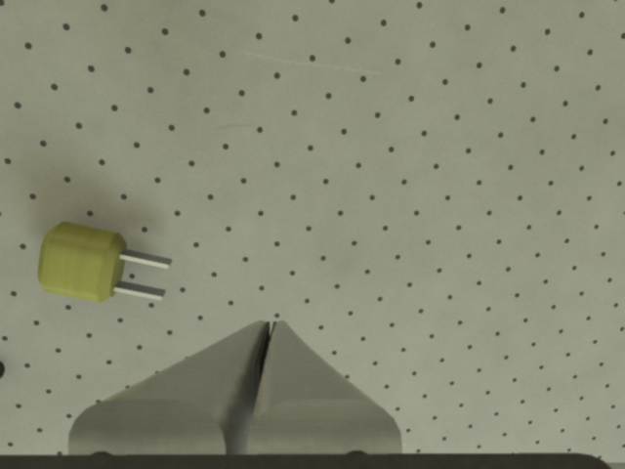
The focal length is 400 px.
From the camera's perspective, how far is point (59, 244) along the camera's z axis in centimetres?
13.4

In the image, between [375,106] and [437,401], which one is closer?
[375,106]

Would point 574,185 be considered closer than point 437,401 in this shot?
Yes

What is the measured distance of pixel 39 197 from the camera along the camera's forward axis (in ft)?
0.478

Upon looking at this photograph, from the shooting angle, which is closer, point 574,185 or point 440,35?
point 440,35

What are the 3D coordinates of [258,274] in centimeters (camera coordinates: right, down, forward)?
(-2.2, 1.6, 16.3)

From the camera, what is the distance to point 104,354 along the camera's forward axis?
16.5 centimetres

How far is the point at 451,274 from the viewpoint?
6.81 inches

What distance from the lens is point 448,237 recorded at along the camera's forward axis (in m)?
0.168

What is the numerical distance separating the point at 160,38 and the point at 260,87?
36mm

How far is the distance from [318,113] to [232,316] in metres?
0.087

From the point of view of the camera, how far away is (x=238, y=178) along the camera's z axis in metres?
0.152

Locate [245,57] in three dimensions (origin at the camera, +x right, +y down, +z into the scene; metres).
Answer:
(-0.023, -0.062, 0.141)

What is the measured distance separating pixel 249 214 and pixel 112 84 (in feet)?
0.211

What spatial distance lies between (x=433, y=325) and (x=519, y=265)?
4.5cm

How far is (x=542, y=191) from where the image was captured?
0.167 meters

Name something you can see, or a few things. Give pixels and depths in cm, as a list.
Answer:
- plug (91, 264): 13.6 cm

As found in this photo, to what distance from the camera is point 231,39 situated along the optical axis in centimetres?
13.9
